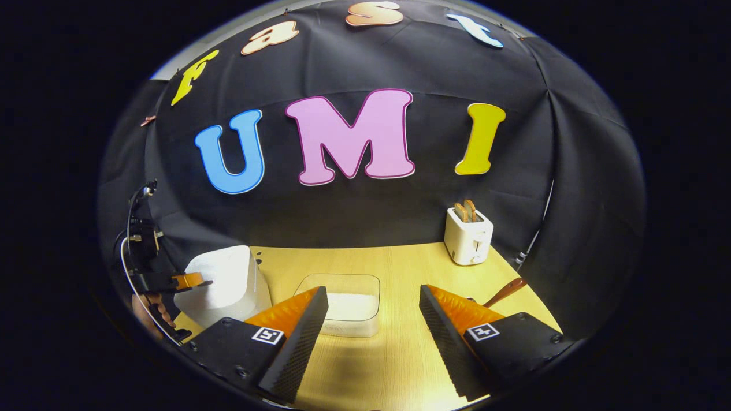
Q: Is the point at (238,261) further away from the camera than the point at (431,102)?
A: no
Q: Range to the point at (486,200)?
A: 612mm
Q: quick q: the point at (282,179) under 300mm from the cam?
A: no
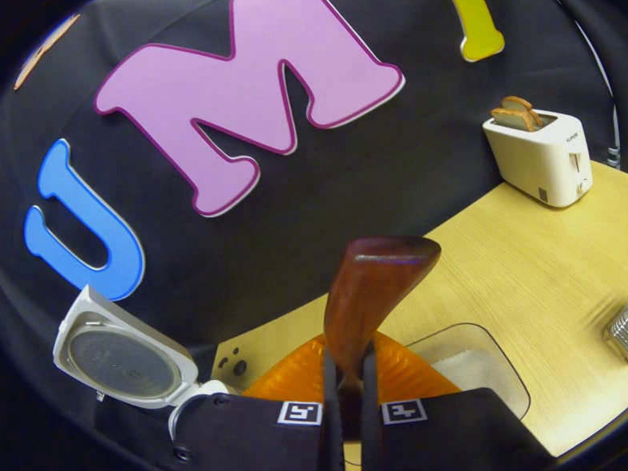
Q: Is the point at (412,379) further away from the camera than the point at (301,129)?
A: no
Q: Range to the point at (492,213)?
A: 440mm
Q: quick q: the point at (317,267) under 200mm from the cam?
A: no
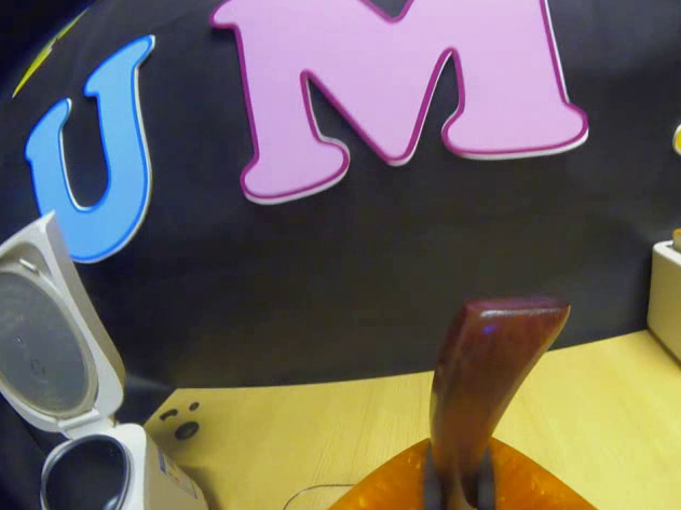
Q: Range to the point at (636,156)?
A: 279mm
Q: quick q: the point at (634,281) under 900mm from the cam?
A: yes
